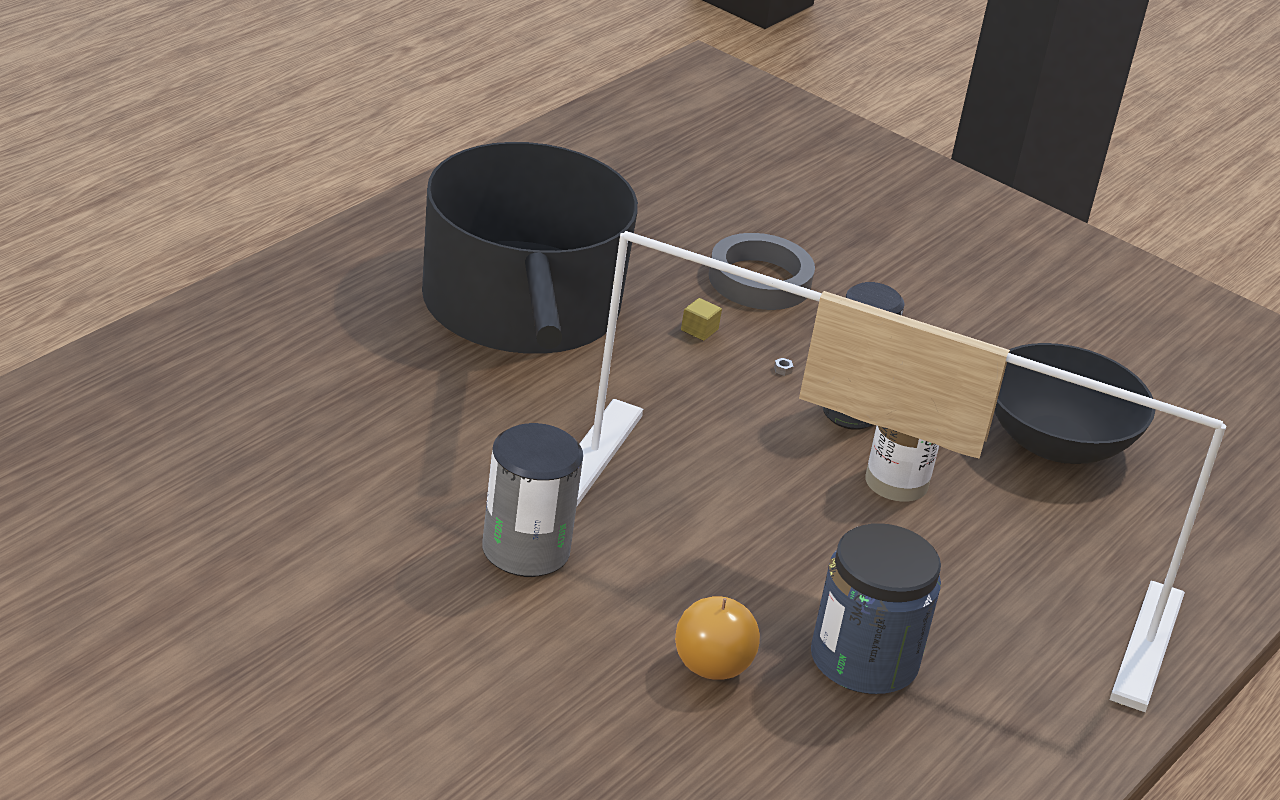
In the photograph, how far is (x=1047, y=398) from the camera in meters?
2.202

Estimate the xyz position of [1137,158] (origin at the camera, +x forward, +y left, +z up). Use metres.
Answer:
(4.028, -0.867, 0.421)

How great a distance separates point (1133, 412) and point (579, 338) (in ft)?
1.719

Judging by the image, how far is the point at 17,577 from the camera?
1.837 m

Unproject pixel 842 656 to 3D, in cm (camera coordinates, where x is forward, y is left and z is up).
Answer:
(183.0, -16.0, -20.3)

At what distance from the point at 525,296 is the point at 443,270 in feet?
0.283

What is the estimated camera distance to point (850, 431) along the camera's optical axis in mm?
2138

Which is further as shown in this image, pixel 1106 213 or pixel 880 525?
pixel 1106 213

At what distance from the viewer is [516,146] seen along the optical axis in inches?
89.11

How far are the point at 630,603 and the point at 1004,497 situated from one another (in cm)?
39.0

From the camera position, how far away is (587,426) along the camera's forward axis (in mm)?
2094

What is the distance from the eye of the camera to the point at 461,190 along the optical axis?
2260 millimetres

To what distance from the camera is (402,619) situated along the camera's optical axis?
1.853 meters

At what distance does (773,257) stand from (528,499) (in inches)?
23.11

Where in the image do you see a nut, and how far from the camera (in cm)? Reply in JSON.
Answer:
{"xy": [783, 366], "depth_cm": 219.5}

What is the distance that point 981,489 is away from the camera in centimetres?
209.0

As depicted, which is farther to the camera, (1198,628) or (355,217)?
(355,217)

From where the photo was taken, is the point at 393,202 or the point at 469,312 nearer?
the point at 469,312
